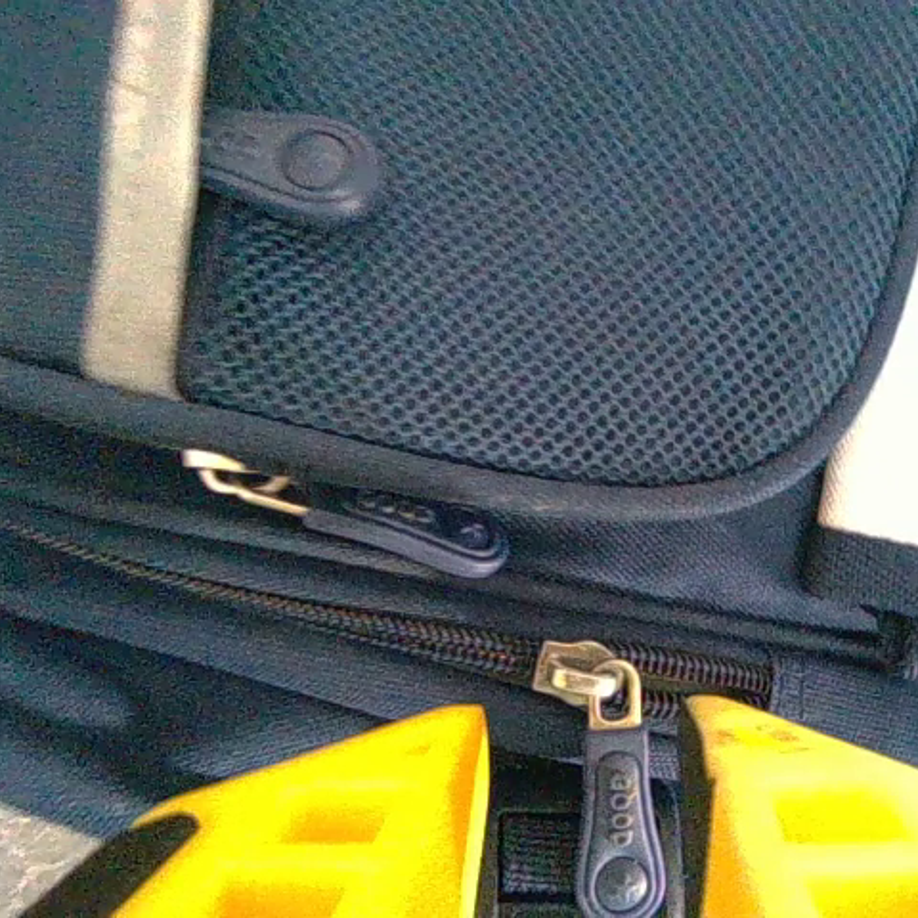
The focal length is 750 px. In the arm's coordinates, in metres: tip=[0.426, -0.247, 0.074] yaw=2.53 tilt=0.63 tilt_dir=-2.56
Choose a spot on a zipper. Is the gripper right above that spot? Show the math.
Zipper: pixel (498, 655)
Spot straight below the gripper: (546, 705)
Gap right in the image ≈ -0.007 m
Gap up in the image ≈ 0.008 m
Image right, in the arm's axes = (cos(yaw), sin(yaw)) = (cos(2.53), sin(2.53)) = (-0.819, 0.574)
Image up, in the arm's axes = (-sin(yaw), cos(yaw)) = (-0.574, -0.819)
Move = gap right * image right + gap up * image up = -0.007 * (-0.819, 0.574) + 0.008 * (-0.574, -0.819) = (0.001, -0.011) m
Goal = tip + move = (0.426, -0.247) + (0.001, -0.011) = (0.427, -0.258) m
Distance to move = sqrt(0.001^2 + (-0.011)^2) = 0.011 m
Lined up (within 0.02 m)? 0.011 < 0.02, so yes
